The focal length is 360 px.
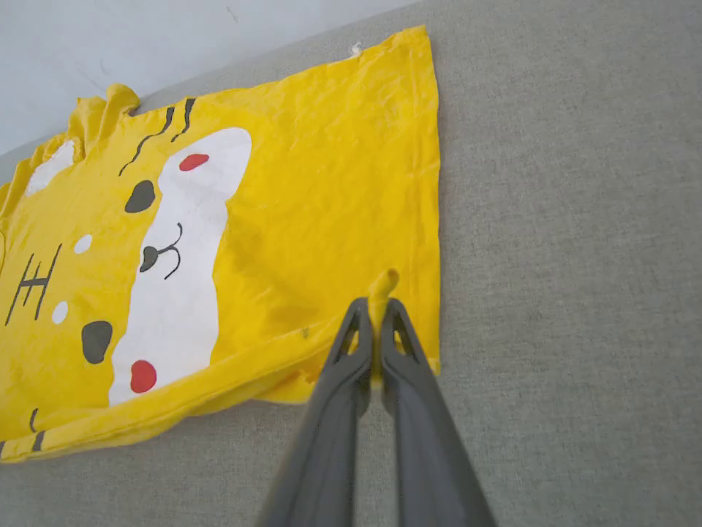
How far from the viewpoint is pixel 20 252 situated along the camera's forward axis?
0.33 metres

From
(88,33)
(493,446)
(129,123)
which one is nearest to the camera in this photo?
(493,446)

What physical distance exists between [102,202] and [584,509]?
0.39 meters

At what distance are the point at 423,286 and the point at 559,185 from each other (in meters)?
0.09

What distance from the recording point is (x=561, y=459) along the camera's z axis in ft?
0.47

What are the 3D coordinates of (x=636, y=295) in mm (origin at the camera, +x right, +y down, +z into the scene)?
(131, 15, 154)

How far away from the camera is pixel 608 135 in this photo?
0.620 ft

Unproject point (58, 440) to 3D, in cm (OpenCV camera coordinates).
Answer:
(-16.9, 10.2, 21.5)

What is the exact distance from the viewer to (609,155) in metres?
0.18

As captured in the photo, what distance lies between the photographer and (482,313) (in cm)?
17.4

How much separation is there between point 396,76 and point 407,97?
0.03 metres

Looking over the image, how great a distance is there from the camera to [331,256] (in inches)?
8.36

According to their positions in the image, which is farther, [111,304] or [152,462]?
[111,304]

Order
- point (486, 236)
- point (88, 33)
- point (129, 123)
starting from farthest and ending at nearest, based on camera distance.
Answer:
1. point (88, 33)
2. point (129, 123)
3. point (486, 236)

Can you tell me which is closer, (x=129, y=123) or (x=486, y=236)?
(x=486, y=236)

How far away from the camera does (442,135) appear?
22.6 cm

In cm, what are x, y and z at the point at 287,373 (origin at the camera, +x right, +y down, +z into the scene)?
(-3.1, 5.3, 17.9)

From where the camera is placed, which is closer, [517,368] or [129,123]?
[517,368]

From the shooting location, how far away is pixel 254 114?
30.1 cm

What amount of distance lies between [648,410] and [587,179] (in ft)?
0.38

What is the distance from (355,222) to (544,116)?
0.13 meters

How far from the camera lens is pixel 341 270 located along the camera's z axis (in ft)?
0.68

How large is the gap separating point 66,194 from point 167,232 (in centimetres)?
16.5
